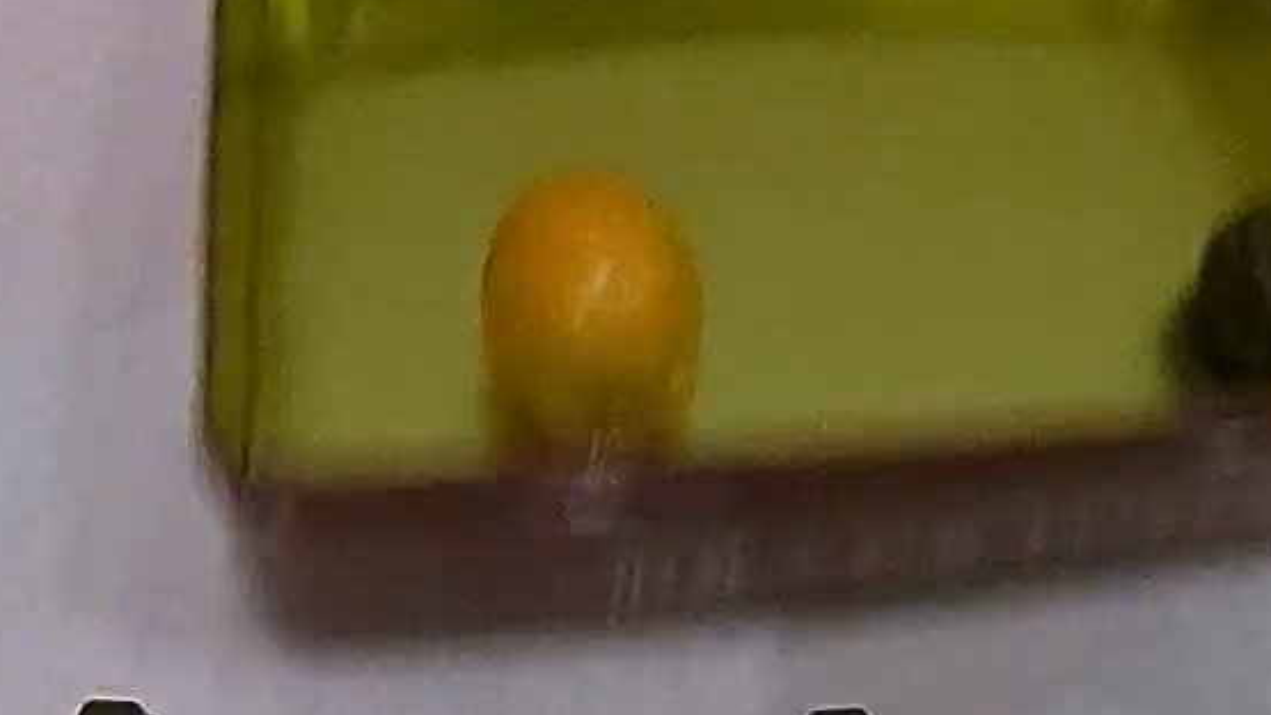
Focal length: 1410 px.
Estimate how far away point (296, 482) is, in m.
0.172
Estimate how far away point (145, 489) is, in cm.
22.9
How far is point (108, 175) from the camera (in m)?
0.269
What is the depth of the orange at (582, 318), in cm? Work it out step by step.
True span ≈ 3.3 cm
Edges: (482, 318), (699, 318)
Span in pixels = 699 - 482 = 217 px
Depth = focal length · true span / span in pixels = 1410 · 3.3 / 217 = 21.4 cm
